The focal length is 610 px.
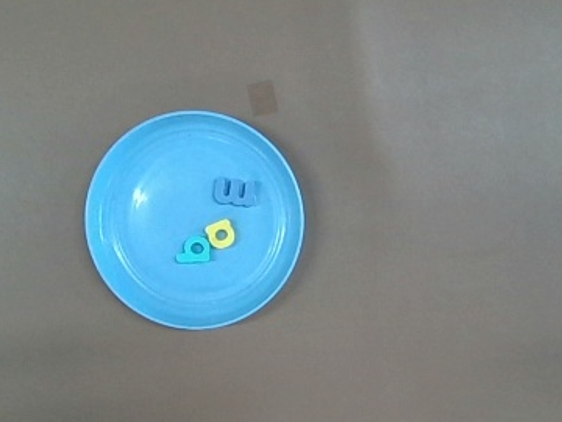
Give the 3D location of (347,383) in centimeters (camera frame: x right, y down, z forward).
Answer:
(6.5, 16.8, 57.6)

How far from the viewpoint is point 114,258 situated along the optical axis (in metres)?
0.560

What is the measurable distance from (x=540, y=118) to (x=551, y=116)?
0.010 meters

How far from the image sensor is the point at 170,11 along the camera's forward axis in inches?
22.51

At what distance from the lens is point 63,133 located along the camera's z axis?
57.2cm

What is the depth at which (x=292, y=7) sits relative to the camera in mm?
572

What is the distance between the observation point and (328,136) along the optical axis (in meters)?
0.574

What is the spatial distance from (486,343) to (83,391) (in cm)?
39.4

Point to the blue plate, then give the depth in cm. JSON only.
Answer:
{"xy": [133, 243], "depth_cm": 56.7}

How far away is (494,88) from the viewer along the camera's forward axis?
1.884ft

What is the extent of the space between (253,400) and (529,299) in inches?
11.23

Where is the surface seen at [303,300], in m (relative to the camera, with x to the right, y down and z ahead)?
(0.022, 0.086, 0.575)

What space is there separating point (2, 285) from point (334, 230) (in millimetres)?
321

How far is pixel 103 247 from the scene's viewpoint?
556 millimetres

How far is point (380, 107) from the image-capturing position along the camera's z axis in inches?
22.60
